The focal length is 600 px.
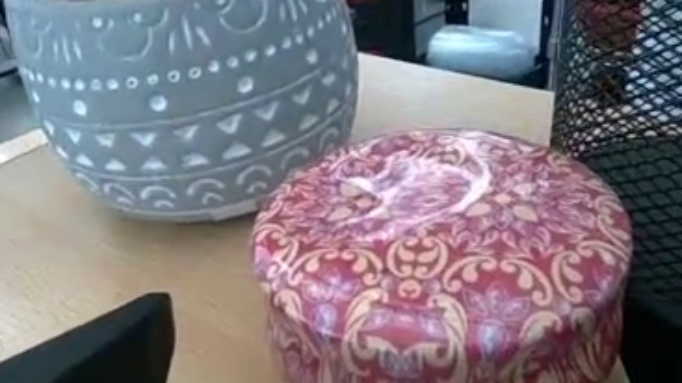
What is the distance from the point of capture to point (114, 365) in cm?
8.3

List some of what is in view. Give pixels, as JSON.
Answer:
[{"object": "red patterned tin", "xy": [443, 290]}]

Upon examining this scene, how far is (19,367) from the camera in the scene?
74mm

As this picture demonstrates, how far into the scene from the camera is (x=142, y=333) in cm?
9.1

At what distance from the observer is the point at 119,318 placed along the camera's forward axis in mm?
91

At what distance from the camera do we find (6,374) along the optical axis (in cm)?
7.1
